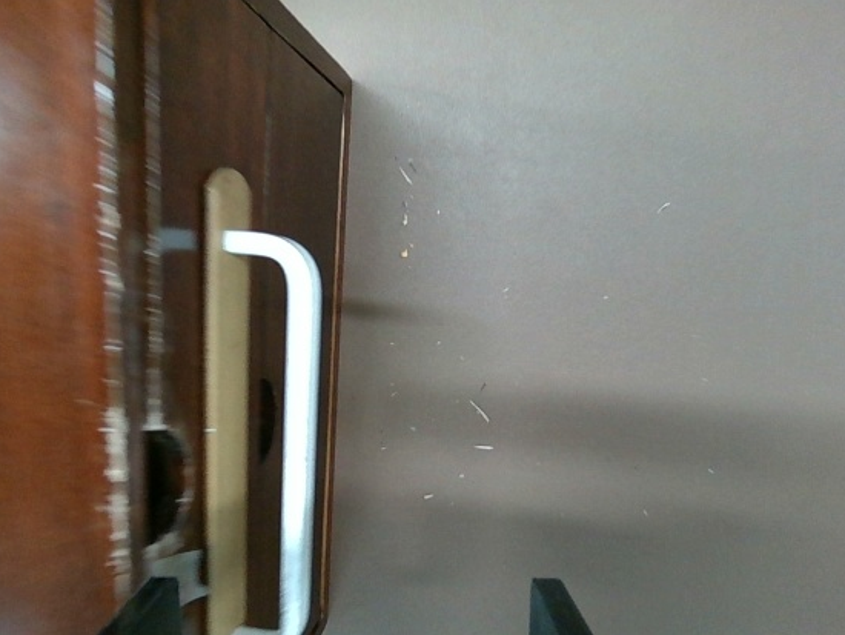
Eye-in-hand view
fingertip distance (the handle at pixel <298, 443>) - 60 millimeters
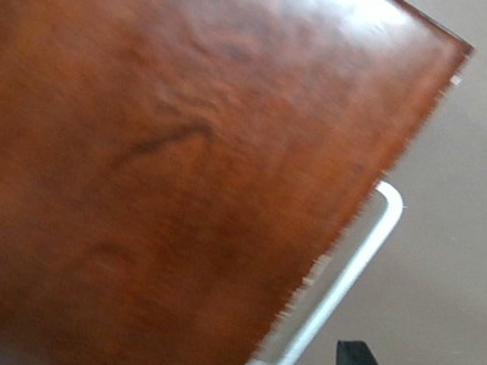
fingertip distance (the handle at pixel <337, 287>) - 408 millimeters
